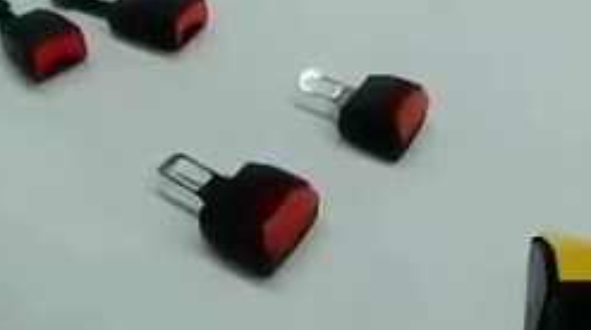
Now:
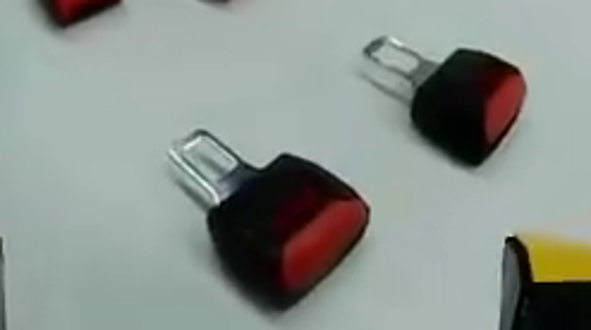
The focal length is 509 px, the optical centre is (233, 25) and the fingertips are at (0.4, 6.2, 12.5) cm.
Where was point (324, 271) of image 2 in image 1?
[292, 244]
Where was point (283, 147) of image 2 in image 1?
[246, 158]
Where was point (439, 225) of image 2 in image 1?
[373, 206]
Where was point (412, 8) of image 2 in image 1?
[332, 48]
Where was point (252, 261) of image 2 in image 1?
[237, 244]
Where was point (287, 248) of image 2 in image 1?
[264, 227]
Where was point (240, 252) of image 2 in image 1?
[226, 238]
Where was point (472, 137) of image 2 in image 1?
[390, 141]
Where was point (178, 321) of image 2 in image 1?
[185, 296]
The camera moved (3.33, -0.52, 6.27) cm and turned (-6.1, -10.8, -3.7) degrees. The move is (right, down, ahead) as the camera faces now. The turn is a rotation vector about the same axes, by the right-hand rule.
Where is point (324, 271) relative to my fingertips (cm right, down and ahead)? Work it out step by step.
Match in image 1: (292, 244)
Lens distortion: large, but it mostly cancels out here
Without the rotation = (292, 244) rotated by (6.1, 10.8, 3.7) degrees = (375, 195)
Shift in y = 195 - 271 = -76 px
Pixels from centre = 195 - 25 = 170 px
Depth = (focal length · move down - pixels from centre · move ahead) / shift = (509 · (-0.52) - 170 · 6.27) / (-76) = (-264.68 - 1065.9) / (-76) = -1330.58 / (-76) = 17.5 cm
Right of the camera ≈ 3.5 cm
Down from the camera ≈ 9.3 cm
From the fingertips = (right, down, depth) - fingertips = (3.5, 9.3, 17.5) - (0.4, 6.2, 12.5) = (3.1, 3.1, 5.0) cm
Is that point where the fingertips would close? no
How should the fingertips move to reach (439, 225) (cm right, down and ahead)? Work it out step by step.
Match in image 1: (373, 206)
Lens distortion: too large to triangulate
Estimated depth ≈ 19.0 cm
Right of the camera ≈ 8.7 cm
Down from the camera ≈ 8.5 cm
From the fingertips = (right, down, depth) - fingertips = (8.7, 8.5, 19.0) - (0.4, 6.2, 12.5) = (8.3, 2.3, 6.5) cm
Is that point where the fingertips would close? no
